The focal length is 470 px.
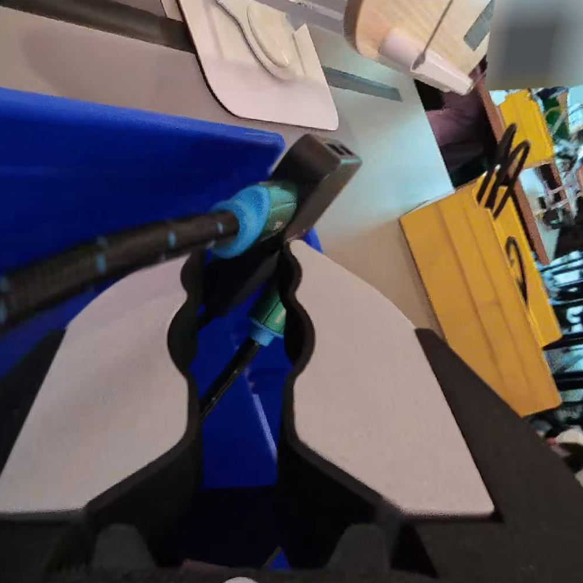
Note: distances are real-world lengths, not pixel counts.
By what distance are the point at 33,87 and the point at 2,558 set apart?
0.746ft

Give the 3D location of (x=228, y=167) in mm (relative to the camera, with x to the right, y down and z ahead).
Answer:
(-25, -47, 177)

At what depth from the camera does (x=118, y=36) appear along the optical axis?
0.273 m

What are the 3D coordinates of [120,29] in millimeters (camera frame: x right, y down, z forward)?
(-107, -162, 277)

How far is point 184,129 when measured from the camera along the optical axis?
136 mm

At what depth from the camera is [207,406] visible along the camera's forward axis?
6.37 inches

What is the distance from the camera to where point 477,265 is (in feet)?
1.900

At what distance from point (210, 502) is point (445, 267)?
46.8 cm

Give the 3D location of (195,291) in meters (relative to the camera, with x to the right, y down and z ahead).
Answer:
(-0.025, 0.000, 0.117)

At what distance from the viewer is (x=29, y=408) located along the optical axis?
0.073 m

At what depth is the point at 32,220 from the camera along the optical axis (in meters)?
0.147

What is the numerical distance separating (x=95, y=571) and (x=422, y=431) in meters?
0.049

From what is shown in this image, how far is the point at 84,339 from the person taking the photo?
8.7cm

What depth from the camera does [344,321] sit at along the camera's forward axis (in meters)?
0.097

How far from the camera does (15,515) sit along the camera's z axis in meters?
0.059
